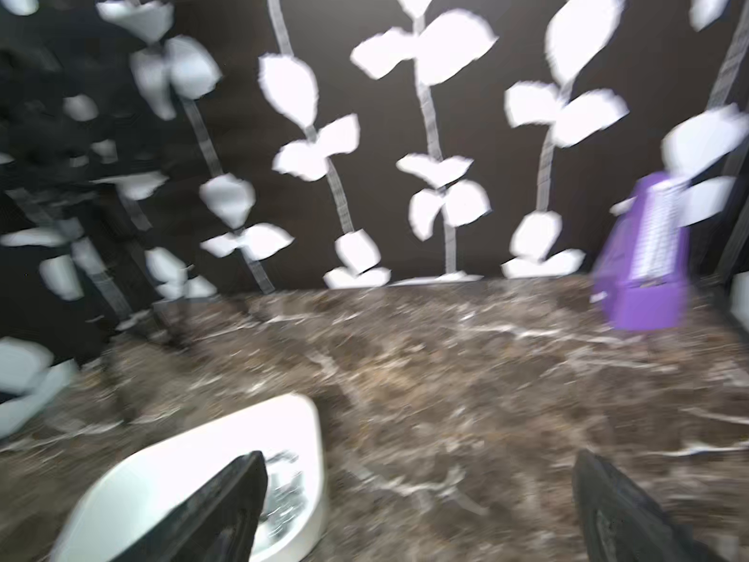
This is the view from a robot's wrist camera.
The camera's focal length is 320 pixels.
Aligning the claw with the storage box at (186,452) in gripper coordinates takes 26.7 cm to the left and 24.1 cm down.
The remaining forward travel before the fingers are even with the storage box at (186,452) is 18.6 cm.
